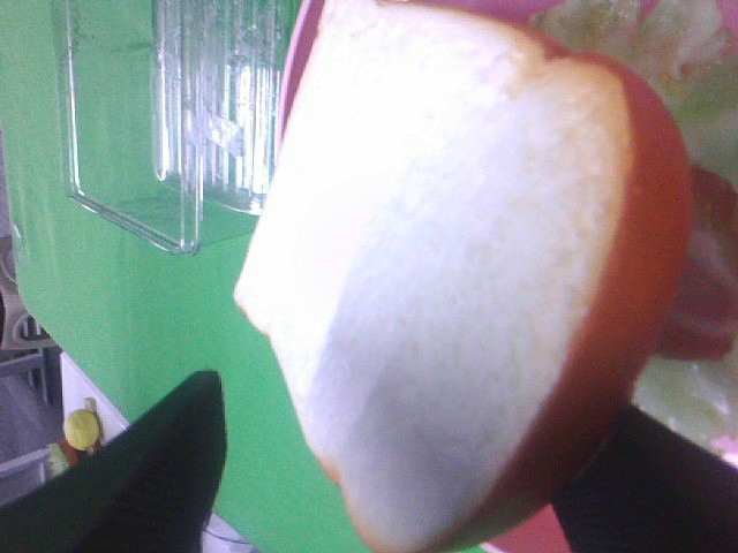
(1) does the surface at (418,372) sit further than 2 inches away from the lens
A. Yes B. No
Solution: A.
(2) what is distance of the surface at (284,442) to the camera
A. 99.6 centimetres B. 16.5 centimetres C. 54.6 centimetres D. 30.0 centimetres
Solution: D.
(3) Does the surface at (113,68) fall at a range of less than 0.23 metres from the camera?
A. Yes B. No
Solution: B.
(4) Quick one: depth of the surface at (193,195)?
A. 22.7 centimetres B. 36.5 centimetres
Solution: A.
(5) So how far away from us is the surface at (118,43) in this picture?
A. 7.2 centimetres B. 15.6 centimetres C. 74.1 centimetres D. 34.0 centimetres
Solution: D.
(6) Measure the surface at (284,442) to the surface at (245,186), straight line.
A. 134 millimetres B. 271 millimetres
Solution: A.
